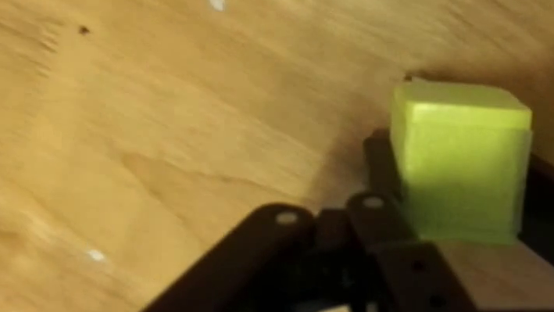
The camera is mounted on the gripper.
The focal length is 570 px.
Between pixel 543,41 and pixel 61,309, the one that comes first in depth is pixel 543,41.
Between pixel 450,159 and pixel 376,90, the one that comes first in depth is pixel 450,159.
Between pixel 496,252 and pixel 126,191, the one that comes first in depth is pixel 496,252.
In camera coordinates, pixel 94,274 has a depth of twenty-three centimetres.
